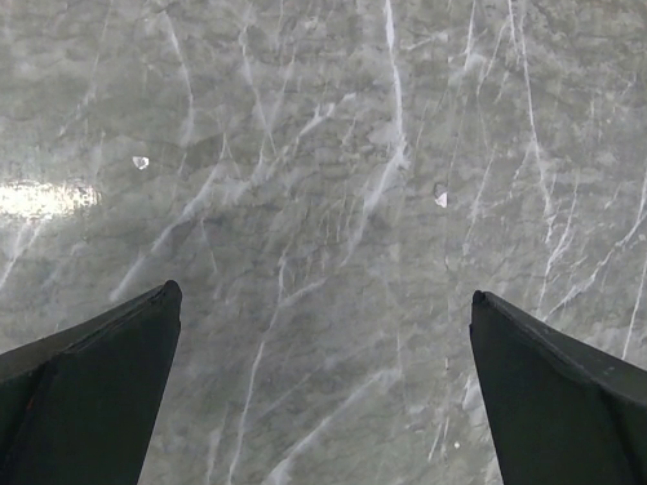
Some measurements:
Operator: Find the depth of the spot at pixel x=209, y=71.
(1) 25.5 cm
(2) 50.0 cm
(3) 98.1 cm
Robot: (1)
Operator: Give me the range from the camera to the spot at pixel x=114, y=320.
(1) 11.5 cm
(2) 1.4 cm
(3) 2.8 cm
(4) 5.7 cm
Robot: (1)
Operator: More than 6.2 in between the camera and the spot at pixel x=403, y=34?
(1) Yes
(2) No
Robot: (1)
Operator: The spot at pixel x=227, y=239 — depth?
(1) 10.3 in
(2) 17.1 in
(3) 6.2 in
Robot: (1)
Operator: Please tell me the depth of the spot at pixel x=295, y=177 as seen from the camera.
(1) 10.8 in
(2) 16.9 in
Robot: (1)
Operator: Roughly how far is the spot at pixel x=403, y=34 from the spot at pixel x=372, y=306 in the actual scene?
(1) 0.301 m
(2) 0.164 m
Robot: (2)
